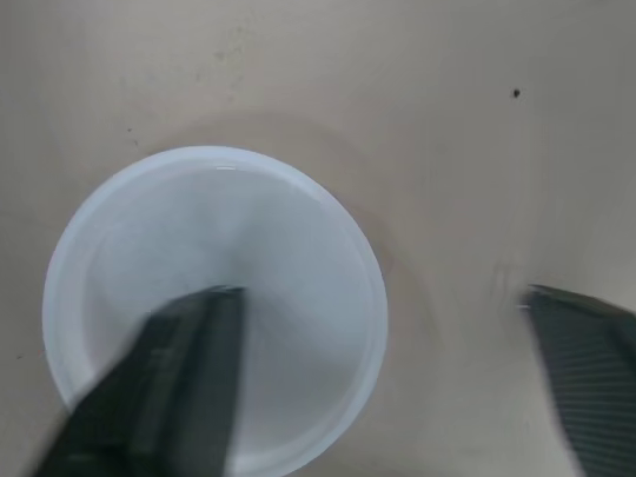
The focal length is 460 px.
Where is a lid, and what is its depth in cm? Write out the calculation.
Position in the image: (240, 226)
Endpoints: (65, 229), (374, 384)
Apparent size = √((374 − 65)² + (384 − 229)²) = 346 px
True size ≈ 7.3 cm
Depth = focal length × true size / apparent size = 460 × 7.3 / 346 = 9.7 cm
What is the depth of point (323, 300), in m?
0.10
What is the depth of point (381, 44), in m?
0.10
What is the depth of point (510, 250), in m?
0.10
